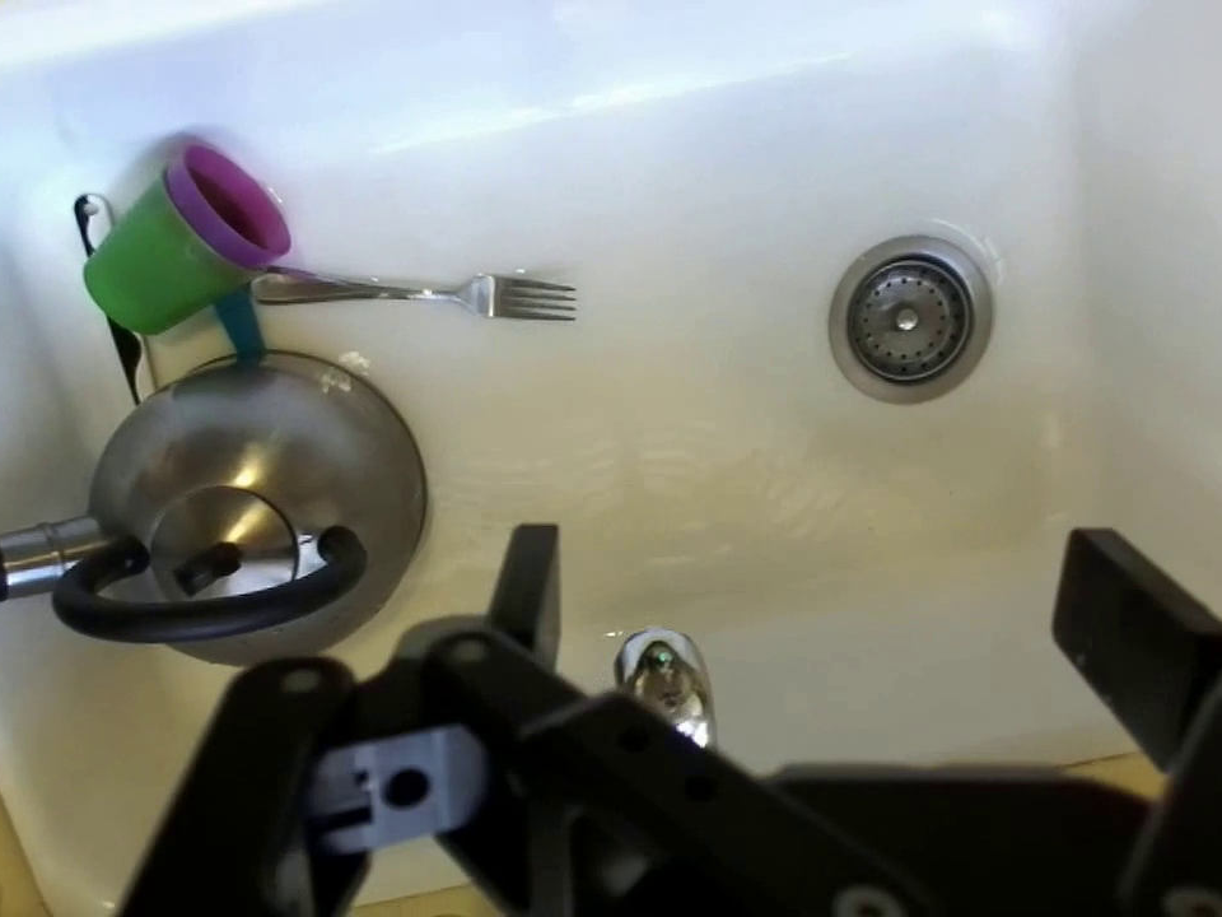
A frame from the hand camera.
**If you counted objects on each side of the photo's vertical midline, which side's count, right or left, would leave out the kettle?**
right

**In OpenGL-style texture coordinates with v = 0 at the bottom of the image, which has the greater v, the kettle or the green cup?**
the green cup

